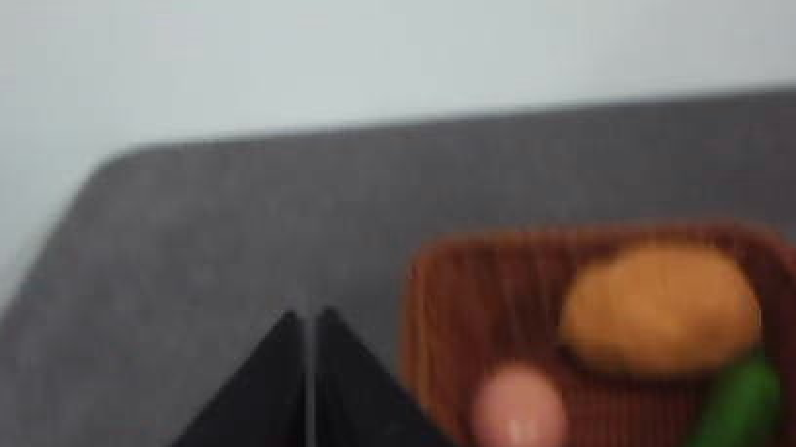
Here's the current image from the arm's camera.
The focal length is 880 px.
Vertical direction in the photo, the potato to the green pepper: down.
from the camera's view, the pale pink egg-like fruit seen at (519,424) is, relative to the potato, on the left.
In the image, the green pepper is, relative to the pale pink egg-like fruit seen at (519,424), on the right.
